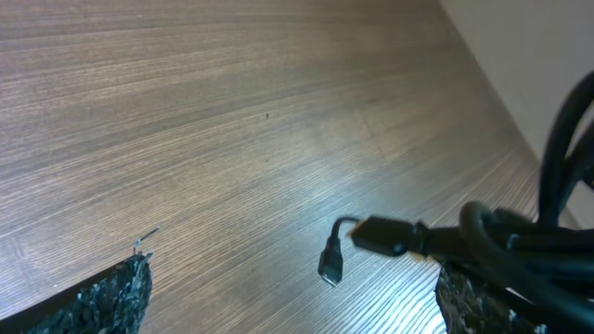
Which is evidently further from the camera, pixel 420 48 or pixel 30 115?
pixel 420 48

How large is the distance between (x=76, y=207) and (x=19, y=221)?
0.132 feet

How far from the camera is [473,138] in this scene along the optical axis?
0.625 meters

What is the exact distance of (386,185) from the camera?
1.520 ft

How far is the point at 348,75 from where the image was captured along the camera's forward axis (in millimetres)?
510

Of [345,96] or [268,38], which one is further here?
[345,96]

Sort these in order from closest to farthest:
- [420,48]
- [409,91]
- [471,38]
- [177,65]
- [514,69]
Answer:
1. [177,65]
2. [409,91]
3. [420,48]
4. [514,69]
5. [471,38]

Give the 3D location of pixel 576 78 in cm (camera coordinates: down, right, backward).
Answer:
(-18.9, 58.8, -62.7)

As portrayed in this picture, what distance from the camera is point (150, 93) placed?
1.123 ft

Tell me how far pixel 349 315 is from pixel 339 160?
0.666 ft

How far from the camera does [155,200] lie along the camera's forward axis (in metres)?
0.307

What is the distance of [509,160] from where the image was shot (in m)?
0.660

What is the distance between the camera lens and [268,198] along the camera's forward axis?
14.41 inches

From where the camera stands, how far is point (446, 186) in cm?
52.9

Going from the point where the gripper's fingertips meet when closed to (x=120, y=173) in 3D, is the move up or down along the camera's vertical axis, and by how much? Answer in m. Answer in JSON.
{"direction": "up", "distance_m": 0.029}

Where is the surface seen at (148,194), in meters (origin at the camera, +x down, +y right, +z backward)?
(0.027, -0.152, -0.307)

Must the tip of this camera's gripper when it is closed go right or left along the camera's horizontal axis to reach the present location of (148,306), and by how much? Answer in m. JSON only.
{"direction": "left", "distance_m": 0.136}

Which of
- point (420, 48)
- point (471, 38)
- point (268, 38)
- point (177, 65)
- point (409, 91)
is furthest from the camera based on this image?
point (471, 38)

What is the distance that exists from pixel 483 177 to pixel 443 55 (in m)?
0.295

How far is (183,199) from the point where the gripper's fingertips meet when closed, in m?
0.255

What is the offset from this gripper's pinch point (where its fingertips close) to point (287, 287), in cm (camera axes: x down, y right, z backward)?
(10.1, -1.1, -24.4)

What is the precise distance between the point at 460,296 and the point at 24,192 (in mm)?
336

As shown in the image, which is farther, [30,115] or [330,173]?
[330,173]

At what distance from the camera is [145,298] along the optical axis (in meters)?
0.093

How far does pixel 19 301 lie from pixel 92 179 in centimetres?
11.0

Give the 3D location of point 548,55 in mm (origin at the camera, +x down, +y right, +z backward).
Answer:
(-246, 547, -650)
